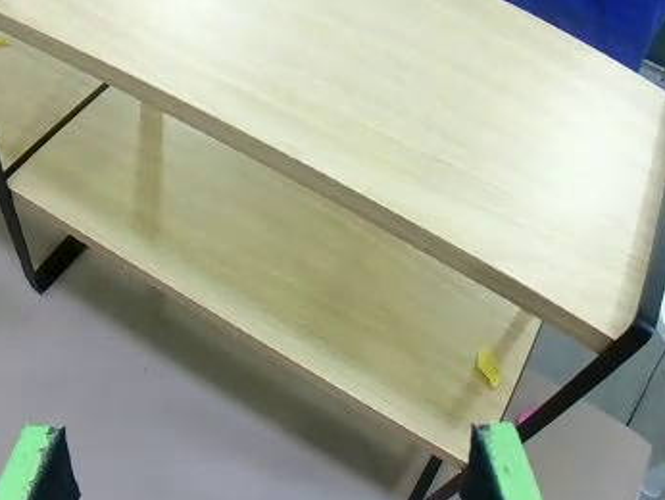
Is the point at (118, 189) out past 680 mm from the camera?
No.
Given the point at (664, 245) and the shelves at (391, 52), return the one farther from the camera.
The shelves at (391, 52).
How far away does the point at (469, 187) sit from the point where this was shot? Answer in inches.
13 in.
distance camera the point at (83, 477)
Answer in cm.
53 cm.
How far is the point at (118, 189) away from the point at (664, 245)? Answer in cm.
38 cm.
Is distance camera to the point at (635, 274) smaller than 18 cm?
No.
